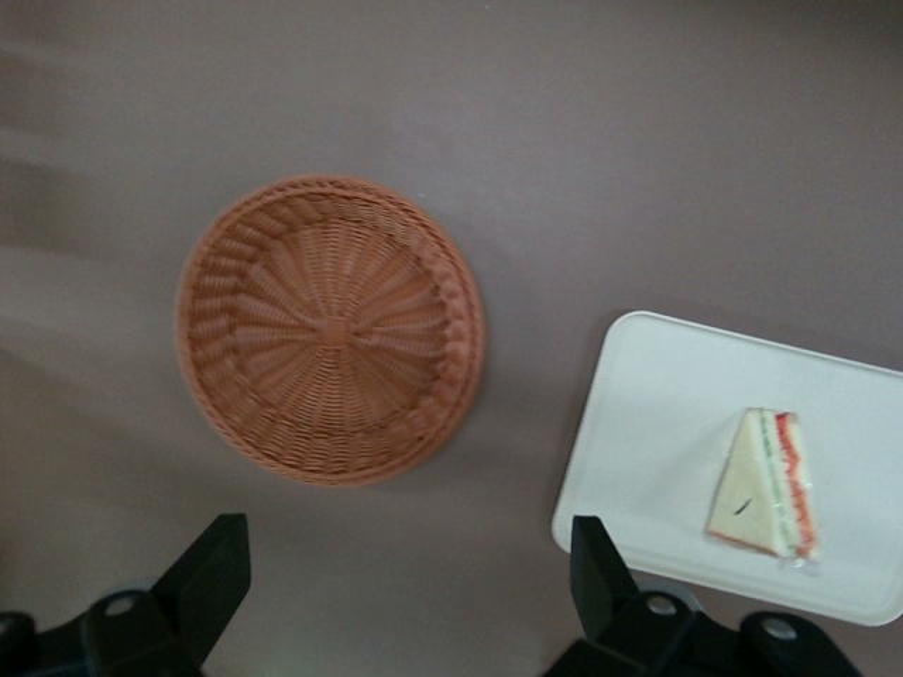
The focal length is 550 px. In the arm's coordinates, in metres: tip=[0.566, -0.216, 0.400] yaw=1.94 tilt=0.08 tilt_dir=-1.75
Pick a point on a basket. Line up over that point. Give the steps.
Basket: pixel (326, 326)
Where the gripper would land: (464, 354)
Error right in the image ≈ -0.140 m
Error up in the image ≈ 0.024 m
Image right, in the arm's axes = (cos(yaw), sin(yaw)) = (cos(1.94), sin(1.94)) = (-0.361, 0.933)
Image up, in the arm's axes = (-sin(yaw), cos(yaw)) = (-0.933, -0.361)
Move = error right × image right + error up × image up = -0.140 × (-0.361, 0.933) + 0.024 × (-0.933, -0.361) = (0.028, -0.139) m
New position = tip + move = (0.566, -0.216) + (0.028, -0.139) = (0.594, -0.355) m
Distance to move = √(0.028² + (-0.139)²) = 0.142 m
Lined up already (within 0.02 m)? 0.142 ≥ 0.02, so no
